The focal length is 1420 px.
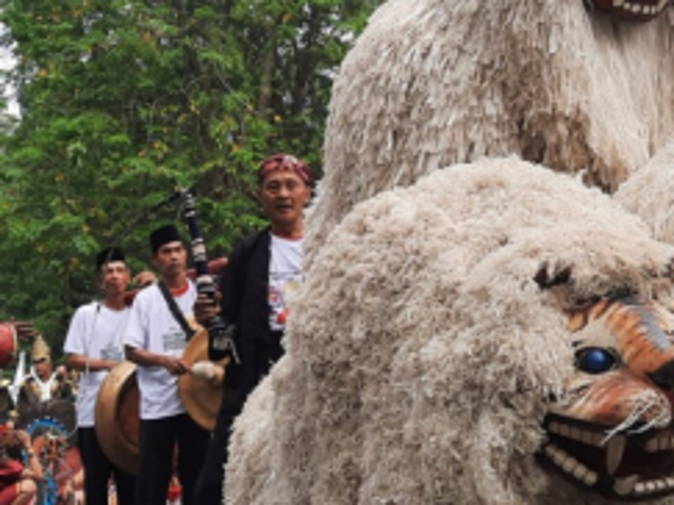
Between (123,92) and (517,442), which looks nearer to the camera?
(517,442)

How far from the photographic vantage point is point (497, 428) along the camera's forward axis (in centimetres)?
272

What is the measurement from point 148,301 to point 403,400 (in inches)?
175

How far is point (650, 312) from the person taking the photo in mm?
2745

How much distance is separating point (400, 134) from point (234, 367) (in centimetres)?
141

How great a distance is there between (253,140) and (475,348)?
13.2 metres

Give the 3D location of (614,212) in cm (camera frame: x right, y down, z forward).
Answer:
(60, -9, 306)

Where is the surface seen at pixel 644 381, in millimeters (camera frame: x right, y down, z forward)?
(578, 242, 2667)

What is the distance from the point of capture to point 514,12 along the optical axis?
3.59 metres

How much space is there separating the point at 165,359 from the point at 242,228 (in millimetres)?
9421

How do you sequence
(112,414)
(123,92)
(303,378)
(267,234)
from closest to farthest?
(303,378) < (267,234) < (112,414) < (123,92)

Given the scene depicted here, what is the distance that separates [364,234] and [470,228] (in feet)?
0.86

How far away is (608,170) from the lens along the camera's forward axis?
3649 millimetres

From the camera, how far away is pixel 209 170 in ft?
52.4

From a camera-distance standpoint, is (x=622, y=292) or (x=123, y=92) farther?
(x=123, y=92)

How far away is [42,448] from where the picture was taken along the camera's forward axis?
13.2 metres

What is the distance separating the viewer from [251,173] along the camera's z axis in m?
15.7

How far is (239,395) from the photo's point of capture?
4.71m

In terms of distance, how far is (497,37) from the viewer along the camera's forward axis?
11.9 ft

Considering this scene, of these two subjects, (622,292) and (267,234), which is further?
(267,234)

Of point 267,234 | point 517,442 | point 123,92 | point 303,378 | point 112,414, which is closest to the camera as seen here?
point 517,442

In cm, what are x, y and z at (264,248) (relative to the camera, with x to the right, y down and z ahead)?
(-25, -1, 491)

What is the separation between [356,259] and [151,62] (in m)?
13.6
